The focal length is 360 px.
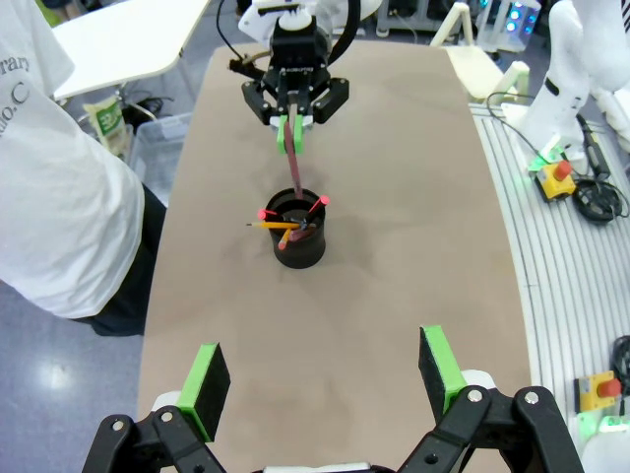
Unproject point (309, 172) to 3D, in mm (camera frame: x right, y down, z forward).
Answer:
(-15, -127, 630)

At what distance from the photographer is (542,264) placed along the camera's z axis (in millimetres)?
685

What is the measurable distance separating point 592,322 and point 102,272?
103.7 centimetres

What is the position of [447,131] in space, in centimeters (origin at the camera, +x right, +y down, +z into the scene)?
(26.3, -22.9, 67.1)

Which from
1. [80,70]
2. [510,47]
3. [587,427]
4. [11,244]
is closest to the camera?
[11,244]

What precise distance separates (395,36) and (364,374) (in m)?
2.519

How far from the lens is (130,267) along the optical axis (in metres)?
0.697

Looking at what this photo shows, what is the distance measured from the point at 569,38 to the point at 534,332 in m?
0.631

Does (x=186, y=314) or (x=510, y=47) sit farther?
(x=510, y=47)

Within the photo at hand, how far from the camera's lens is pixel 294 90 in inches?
16.17

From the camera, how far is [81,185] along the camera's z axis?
519 mm

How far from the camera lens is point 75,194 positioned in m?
0.509

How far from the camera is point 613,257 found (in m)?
0.683

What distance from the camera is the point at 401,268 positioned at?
21.59 inches

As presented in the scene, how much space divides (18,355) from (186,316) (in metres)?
1.693

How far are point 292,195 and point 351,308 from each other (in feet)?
0.613

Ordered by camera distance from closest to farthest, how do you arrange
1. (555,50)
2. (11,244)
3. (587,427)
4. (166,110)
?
(11,244)
(587,427)
(555,50)
(166,110)

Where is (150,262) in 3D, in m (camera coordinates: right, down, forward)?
(-0.393, 0.042, 0.776)

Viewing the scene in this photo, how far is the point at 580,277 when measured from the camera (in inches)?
26.32

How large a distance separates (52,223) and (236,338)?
0.364 meters

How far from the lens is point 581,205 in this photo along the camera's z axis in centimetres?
73.1

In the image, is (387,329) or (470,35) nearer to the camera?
(387,329)

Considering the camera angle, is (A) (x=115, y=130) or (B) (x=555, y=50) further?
(A) (x=115, y=130)
